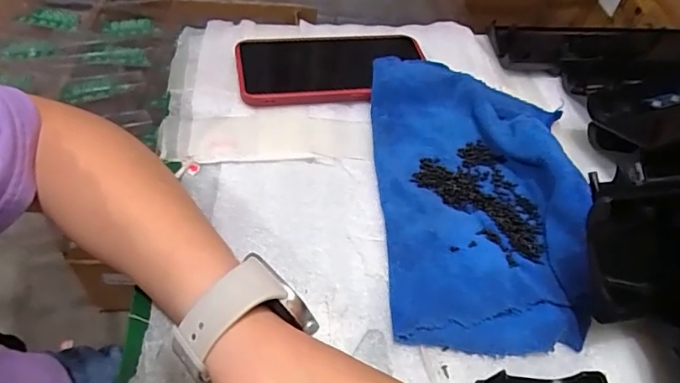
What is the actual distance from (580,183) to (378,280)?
0.15m

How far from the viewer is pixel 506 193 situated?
36.1 centimetres

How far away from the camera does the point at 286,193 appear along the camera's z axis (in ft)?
1.13

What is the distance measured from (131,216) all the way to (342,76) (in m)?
0.24

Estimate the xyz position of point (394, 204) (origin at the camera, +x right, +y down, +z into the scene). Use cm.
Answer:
(3.8, 0.9, 34.2)

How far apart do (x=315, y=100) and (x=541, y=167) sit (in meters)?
0.18

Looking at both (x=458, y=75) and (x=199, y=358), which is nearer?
(x=199, y=358)

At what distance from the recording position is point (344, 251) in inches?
12.61

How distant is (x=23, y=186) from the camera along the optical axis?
0.946 feet

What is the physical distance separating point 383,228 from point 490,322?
9.0 centimetres

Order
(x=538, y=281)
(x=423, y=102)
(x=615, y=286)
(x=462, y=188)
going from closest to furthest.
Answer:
1. (x=615, y=286)
2. (x=538, y=281)
3. (x=462, y=188)
4. (x=423, y=102)

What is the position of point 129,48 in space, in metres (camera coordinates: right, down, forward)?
(-0.399, -0.272, 0.931)

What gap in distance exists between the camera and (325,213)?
0.34 m

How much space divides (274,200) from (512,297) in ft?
0.55

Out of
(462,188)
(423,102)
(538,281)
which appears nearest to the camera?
(538,281)

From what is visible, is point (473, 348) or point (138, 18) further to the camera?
point (138, 18)

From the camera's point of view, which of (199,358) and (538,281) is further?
(538,281)

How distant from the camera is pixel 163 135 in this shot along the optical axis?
1.238 ft

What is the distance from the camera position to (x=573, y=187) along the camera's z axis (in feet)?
1.05

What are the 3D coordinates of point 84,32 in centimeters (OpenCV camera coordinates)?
(-48.0, -29.9, 92.1)

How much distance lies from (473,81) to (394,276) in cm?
20.6

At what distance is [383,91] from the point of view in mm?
406

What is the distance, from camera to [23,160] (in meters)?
0.29
